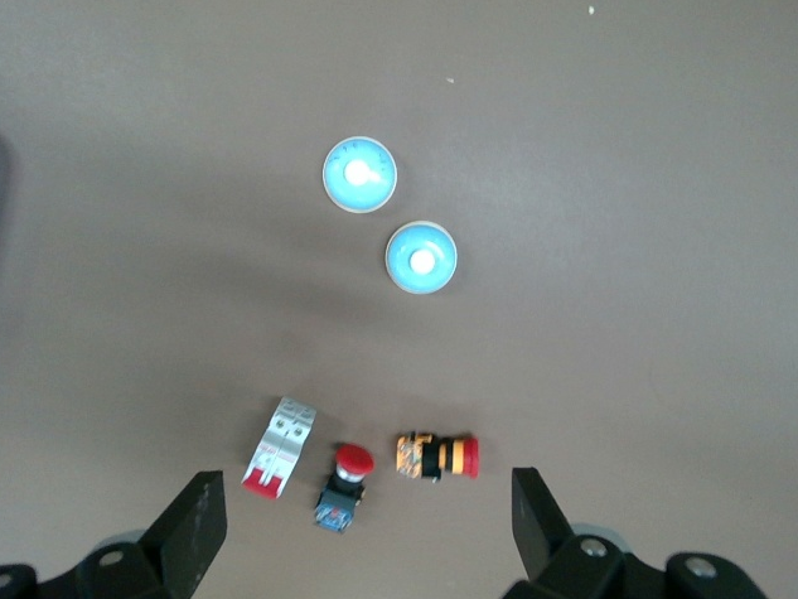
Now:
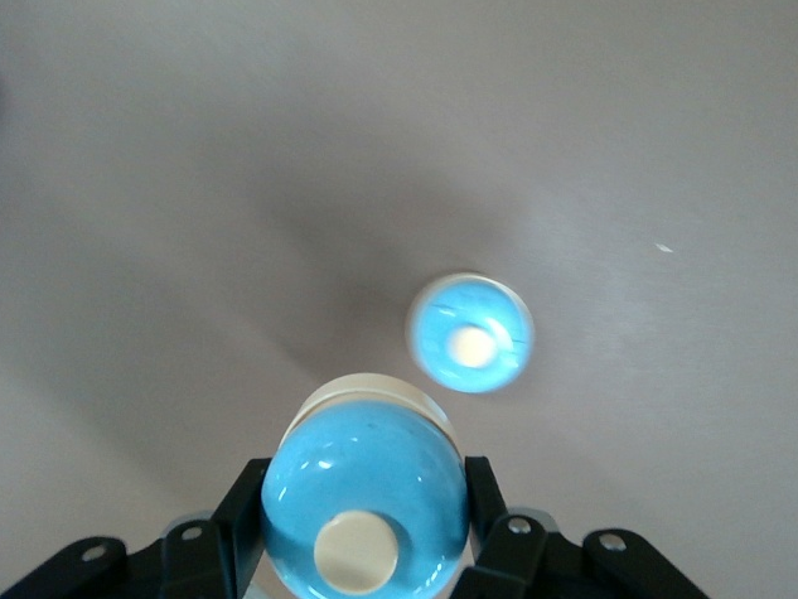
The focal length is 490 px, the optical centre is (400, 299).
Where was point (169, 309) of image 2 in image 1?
[168, 242]
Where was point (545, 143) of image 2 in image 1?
[353, 46]
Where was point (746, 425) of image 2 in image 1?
[537, 168]
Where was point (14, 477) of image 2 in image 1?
[109, 402]
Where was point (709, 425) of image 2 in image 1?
[516, 177]
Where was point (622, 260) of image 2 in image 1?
[426, 98]
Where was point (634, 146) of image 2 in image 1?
[405, 28]
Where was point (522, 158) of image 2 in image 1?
[344, 60]
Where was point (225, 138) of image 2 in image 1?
[161, 118]
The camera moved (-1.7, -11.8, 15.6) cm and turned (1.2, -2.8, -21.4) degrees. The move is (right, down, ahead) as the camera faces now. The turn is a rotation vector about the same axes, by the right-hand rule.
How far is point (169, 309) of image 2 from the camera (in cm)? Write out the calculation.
Same point in image 1: (168, 242)
Lens distortion: small
Corrected for the turn = (168, 242) rotated by (-1.2, 2.8, 21.4) degrees = (231, 179)
Disparity in y = 179 - 309 = -130 px
Pixels from centre = 179 - 299 = -120 px
Depth = (focal length * move down - pixels from centre * move ahead) / disparity = (490 * (-11.8) - (-120) * 15.6) / (-130) = (-5782 - (-1872)) / (-130) = -3910 / (-130) = 30.1 cm
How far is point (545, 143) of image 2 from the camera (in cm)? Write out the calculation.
Same point in image 1: (353, 46)
Lens distortion: small
Corrected for the turn = (353, 46) rotated by (-1.2, 2.8, 21.4) degrees = (470, 63)
Disparity in y = 63 - 143 = -80 px
Pixels from centre = 63 - 299 = -236 px
Depth = (focal length * move down - pixels from centre * move ahead) / disparity = (490 * (-11.8) - (-236) * 15.6) / (-80) = (-5782 - (-3681.6)) / (-80) = -2100.4 / (-80) = 26.3 cm
